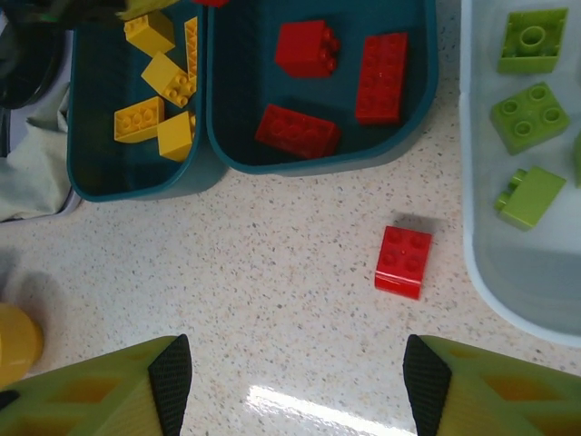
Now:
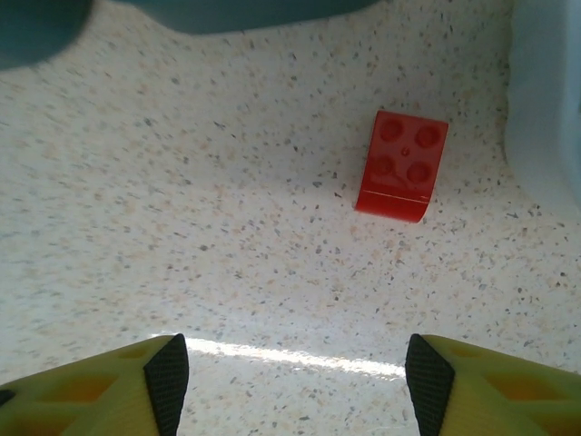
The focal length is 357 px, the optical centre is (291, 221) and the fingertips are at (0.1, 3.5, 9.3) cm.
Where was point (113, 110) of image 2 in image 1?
[235, 217]
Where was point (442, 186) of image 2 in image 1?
[438, 276]
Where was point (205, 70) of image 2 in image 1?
[288, 196]
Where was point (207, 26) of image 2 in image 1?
[291, 171]
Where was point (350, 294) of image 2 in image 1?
[373, 349]
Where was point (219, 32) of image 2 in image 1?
[298, 174]
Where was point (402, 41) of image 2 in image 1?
[409, 180]
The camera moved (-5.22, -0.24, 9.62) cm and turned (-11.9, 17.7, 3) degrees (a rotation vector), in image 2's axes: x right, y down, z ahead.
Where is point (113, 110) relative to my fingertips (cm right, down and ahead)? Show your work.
Same point in image 1: (235, 217)
Lens distortion: small
Corrected for the turn = (235, 217) rotated by (11.9, -17.7, -3) degrees = (106, 143)
Disparity in y = 143 − 110 = 33 px
Pixels from centre = 143 − 221 = -78 px
Depth = (focal length × move down − pixels from centre × move ahead) ÷ disparity = (357 × (-0.24) − (-78) × 9.62) ÷ 33 = (-85.68 − (-750.36)) ÷ 33 = 664.68 ÷ 33 = 20.1 cm
Right of the camera ≈ -10.2 cm
Down from the camera ≈ -6.3 cm
Offset = (right, down, depth) − fingertips = (-10.2, -6.3, 20.1) − (0.1, 3.5, 9.3) = (-10.3, -9.8, 10.8) cm
Between the fingers? no
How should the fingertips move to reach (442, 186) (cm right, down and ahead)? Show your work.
Same point in image 1: (438, 276)
Lens distortion: small
Corrected for the turn = (438, 276) rotated by (11.9, -17.7, -3) degrees = (320, 195)
Disparity in x = 320 − 442 = -122 px
Pixels from centre = 320 − 291 = 29 px
Depth = (focal length × move right − pixels from centre × move ahead) ÷ disparity = (357 × (-5.22) − 29 × 9.62) ÷ (-122) = (-1863.54 − 278.98) ÷ (-122) = -2142.52 ÷ (-122) = 17.6 cm
Right of the camera = (x − centre x) × depth ÷ focal length = (442 − 291) × 17.6 ÷ 357 = 7.4 cm
Down from the camera = (y − centre y) × depth ÷ focal length = (186 − 221) × 17.6 ÷ 357 = -1.7 cm
Offset = (right, down, depth) − fingertips = (7.4, -1.7, 17.6) − (0.1, 3.5, 9.3) = (7.3, -5.2, 8.3) cm
Between the fingers? no
